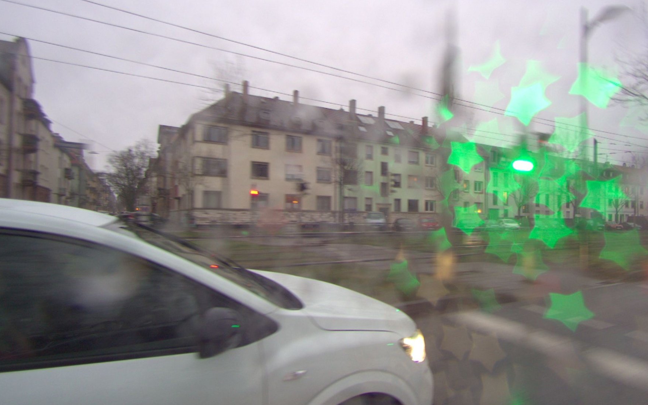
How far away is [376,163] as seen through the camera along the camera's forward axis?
150ft

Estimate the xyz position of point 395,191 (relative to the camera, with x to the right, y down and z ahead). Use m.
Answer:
(9.40, -1.42, 47.16)

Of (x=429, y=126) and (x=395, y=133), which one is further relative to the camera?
(x=395, y=133)

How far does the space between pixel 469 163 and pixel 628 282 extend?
49112 mm

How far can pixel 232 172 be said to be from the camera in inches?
1466

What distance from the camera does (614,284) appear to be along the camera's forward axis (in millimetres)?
7428

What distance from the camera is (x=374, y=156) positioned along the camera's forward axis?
45608 mm

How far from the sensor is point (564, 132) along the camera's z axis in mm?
29180

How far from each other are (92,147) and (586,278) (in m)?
14.8

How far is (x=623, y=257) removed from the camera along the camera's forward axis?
10.9 meters

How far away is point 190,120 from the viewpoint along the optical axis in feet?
122

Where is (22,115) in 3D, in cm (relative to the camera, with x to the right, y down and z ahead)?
(-3025, -841, 3811)

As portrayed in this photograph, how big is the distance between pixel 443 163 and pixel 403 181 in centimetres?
4191

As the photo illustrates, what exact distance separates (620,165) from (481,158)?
67.0 ft

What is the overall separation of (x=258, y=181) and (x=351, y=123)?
1217 inches

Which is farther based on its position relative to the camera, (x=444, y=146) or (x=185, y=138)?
(x=185, y=138)

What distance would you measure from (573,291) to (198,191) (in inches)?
1320

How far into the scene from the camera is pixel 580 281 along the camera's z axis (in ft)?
24.6

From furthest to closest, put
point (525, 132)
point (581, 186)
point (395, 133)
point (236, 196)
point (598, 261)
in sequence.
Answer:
point (395, 133), point (236, 196), point (598, 261), point (581, 186), point (525, 132)

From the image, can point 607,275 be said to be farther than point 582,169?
No

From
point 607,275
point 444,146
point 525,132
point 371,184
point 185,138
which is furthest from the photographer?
point 371,184

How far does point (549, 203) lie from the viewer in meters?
63.8

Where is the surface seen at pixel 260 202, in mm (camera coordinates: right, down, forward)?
(-6706, -14, 38878)
